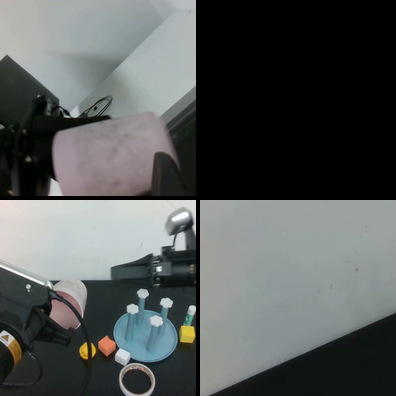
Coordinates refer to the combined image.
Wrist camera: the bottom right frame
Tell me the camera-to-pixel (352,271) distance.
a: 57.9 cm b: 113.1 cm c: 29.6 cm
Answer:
a
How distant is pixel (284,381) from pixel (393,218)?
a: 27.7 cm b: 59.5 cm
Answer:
a
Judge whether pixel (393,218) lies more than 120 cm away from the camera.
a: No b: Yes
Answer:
a
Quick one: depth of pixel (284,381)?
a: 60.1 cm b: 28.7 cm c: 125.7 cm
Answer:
a
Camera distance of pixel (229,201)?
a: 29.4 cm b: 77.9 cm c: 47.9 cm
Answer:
c
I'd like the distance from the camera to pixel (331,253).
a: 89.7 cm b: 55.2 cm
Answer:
b
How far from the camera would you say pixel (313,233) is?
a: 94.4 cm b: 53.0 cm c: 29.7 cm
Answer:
b
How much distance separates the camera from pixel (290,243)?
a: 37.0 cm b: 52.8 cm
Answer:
b
